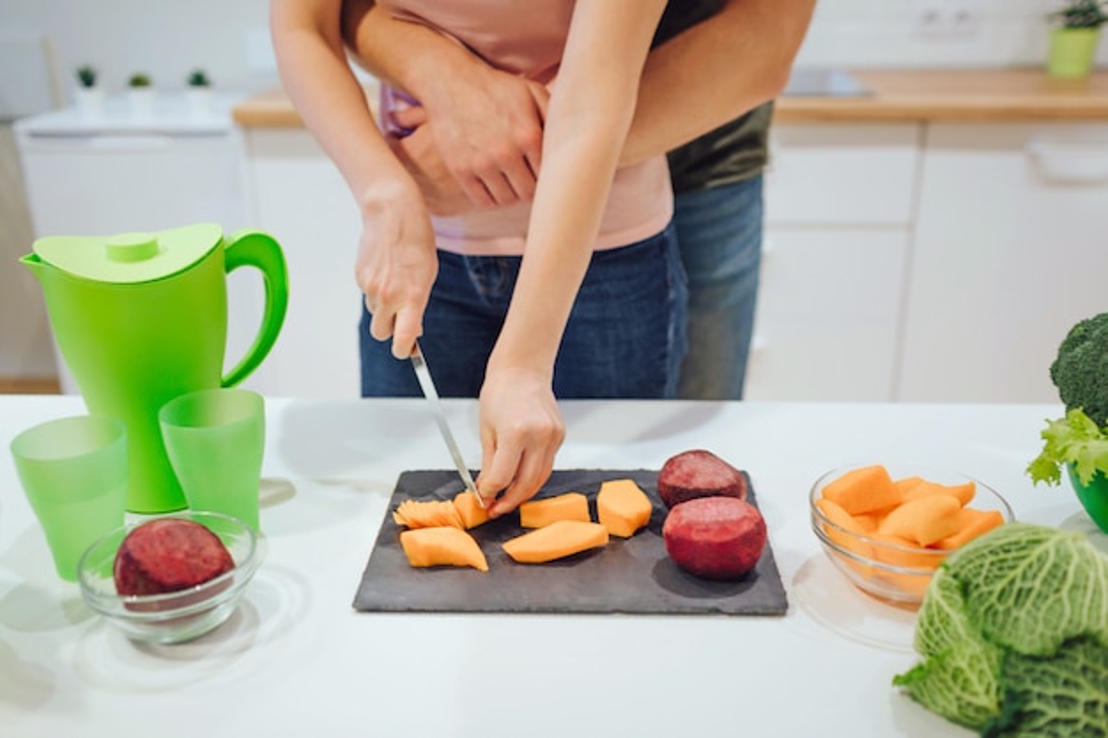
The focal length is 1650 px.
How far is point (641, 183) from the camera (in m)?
1.544
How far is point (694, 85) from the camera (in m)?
1.457
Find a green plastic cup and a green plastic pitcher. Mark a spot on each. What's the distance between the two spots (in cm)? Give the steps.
Green plastic cup: pixel (75, 482), depth ≈ 116.3 cm
Green plastic pitcher: pixel (154, 326), depth ≈ 123.4 cm
Offset across the image ≈ 11.8 cm
Depth offset = 123.4 − 116.3 = 7.1 cm
Distance = √(offset across the image² + depth offset²) = √(11.8² + 7.1²) = 13.8 cm
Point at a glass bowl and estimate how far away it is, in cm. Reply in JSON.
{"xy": [884, 554], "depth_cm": 113.1}
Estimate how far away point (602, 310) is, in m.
1.554
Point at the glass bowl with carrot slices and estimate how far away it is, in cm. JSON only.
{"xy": [900, 522], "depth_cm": 114.6}
